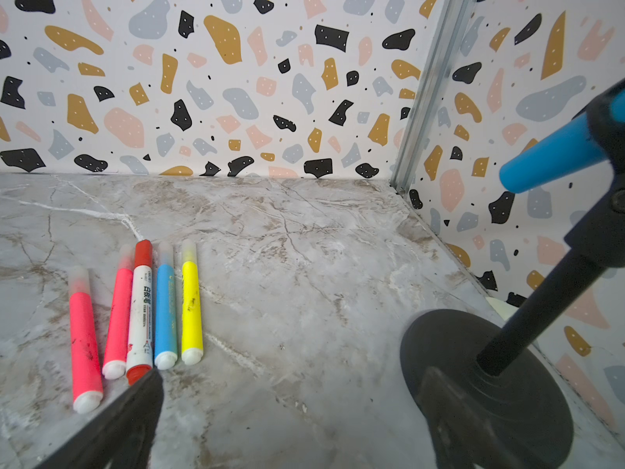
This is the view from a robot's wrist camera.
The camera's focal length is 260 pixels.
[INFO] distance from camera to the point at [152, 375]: 0.086 m
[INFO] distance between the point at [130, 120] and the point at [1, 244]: 0.234 m
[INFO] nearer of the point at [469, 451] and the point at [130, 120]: the point at [469, 451]
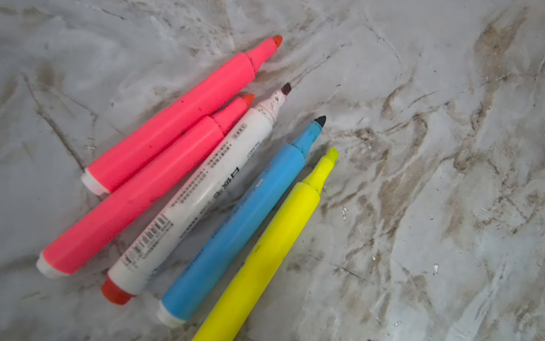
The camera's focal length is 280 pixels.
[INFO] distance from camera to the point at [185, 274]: 0.127 m
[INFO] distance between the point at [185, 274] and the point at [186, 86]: 0.094 m
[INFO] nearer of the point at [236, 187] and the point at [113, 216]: the point at [113, 216]
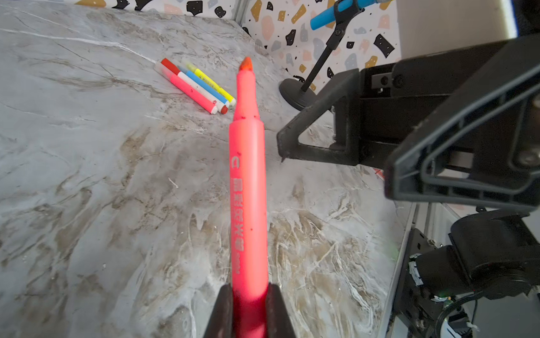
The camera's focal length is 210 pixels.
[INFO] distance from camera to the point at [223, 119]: 0.387 m
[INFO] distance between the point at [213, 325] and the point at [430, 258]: 0.403 m
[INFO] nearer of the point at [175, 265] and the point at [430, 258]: the point at [175, 265]
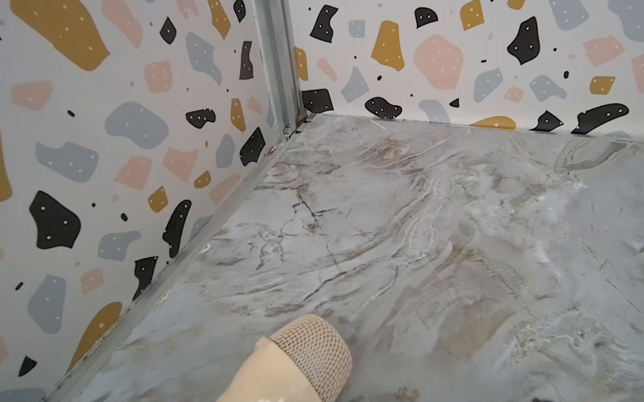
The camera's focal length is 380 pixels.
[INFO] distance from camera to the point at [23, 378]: 0.268 m
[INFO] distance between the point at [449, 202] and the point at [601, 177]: 0.143 m
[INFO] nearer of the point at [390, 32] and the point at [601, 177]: the point at [601, 177]
